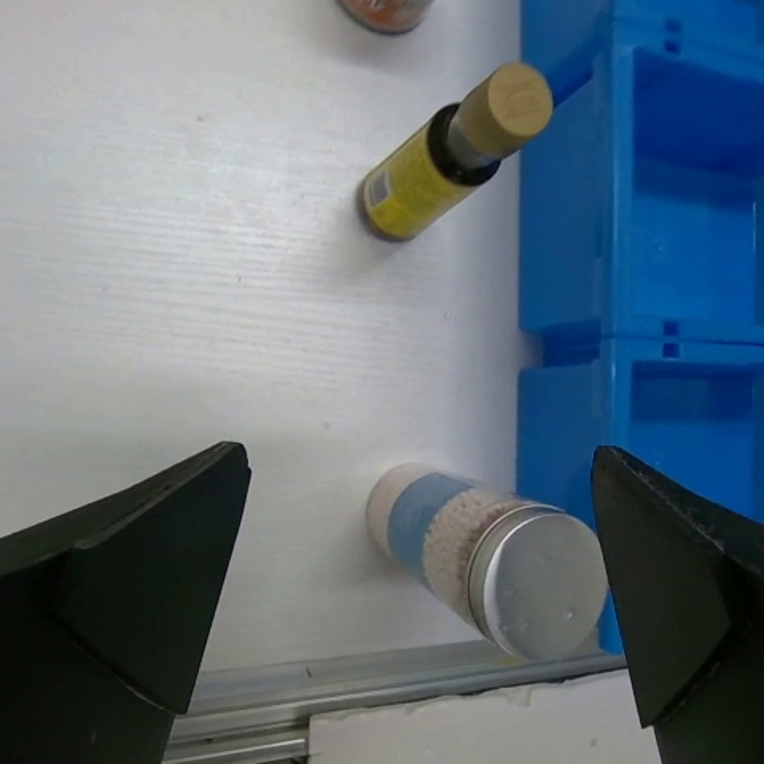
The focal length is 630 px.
### How far would the fingers have to move in a straight line to touch the glossy blue plastic bin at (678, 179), in cm? Just the number.
38.4

